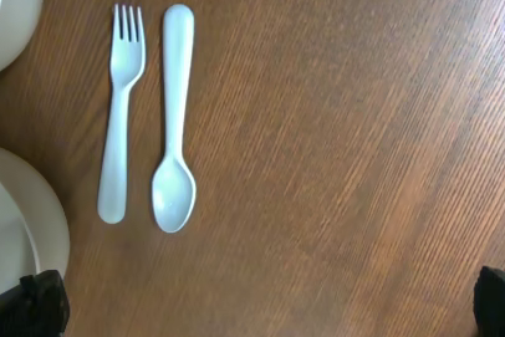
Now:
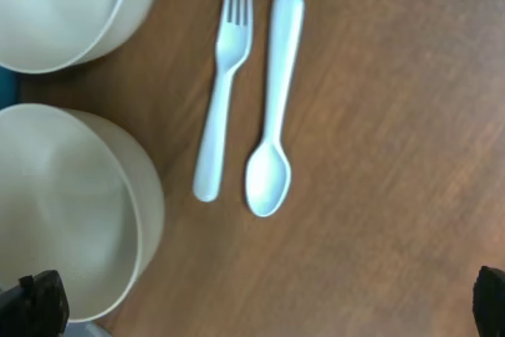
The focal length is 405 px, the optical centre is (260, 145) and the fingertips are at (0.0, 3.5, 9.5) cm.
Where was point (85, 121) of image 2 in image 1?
out of view
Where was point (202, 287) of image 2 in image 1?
[117, 313]
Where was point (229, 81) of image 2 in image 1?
[126, 98]
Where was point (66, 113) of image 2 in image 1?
out of view
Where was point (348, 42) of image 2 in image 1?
[240, 54]
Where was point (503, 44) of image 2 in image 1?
[379, 50]
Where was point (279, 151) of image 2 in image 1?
[182, 165]
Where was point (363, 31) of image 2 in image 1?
[253, 42]
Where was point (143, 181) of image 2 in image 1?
[39, 208]
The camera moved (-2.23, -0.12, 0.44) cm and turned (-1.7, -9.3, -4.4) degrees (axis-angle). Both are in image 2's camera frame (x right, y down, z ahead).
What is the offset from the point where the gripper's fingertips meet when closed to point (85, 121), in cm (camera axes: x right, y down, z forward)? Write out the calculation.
Same point in image 1: out of view, so can't triangulate
Depth by eye ≈ 27.9 cm
Right of the camera = (x − centre x) × depth ÷ focal length = (85 − 260) × 27.9 ÷ 405 = -12.1 cm
Down from the camera = (y − centre y) × depth ÷ focal length = (121 − 145) × 27.9 ÷ 405 = -1.7 cm
From the fingertips = (right, down, depth) − fingertips = (-12.1, -1.7, 27.9) − (0.0, 3.5, 9.5) = (-12.1, -5.2, 18.4) cm
Between the fingers? no
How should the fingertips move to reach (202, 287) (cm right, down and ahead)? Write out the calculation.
Same point in image 1: (117, 313)
Lens distortion: small
Without the rotation = (117, 313) rotated by (1.7, 9.3, 4.4) degrees = (177, 284)
Shift in x = 177 − 202 = -25 px
Pixels from centre = 177 − 260 = -83 px
Depth = (focal length × move right − pixels from centre × move ahead) ÷ shift = (405 × (-2.23) − (-83) × 0.44) ÷ (-25) = (-903.15 − (-36.52)) ÷ (-25) = -866.63 ÷ (-25) = 34.7 cm
Right of the camera ≈ -5.0 cm
Down from the camera ≈ 12.3 cm
From the fingertips = (right, down, depth) − fingertips = (-5.0, 12.3, 34.7) − (0.0, 3.5, 9.5) = (-5.0, 8.8, 25.2) cm
Between the fingers? no
